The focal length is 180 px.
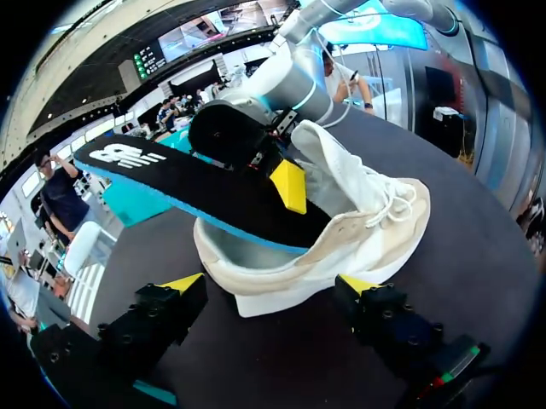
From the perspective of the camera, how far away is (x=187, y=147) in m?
0.412

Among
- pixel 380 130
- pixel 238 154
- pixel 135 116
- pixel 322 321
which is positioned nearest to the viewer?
pixel 322 321

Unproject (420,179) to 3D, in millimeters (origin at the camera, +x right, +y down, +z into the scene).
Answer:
(286, -56, 256)

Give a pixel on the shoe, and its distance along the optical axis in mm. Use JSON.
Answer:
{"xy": [341, 231], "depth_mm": 124}

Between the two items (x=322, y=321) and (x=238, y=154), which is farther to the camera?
(x=238, y=154)

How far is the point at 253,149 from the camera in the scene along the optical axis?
0.188 m

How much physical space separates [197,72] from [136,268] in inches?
256.54

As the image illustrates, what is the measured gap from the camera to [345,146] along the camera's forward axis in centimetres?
41.2

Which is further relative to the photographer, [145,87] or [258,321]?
[145,87]

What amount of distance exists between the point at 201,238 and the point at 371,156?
383mm

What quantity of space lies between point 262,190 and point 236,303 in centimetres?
14.9

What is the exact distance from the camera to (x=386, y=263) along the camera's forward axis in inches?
5.93

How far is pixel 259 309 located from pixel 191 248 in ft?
0.592

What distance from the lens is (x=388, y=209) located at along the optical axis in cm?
13.5

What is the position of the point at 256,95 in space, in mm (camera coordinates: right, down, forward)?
(-25, -192, 261)

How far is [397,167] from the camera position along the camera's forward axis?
0.300m

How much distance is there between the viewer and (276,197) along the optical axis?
0.474ft

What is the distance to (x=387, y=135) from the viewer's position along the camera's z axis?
0.408m
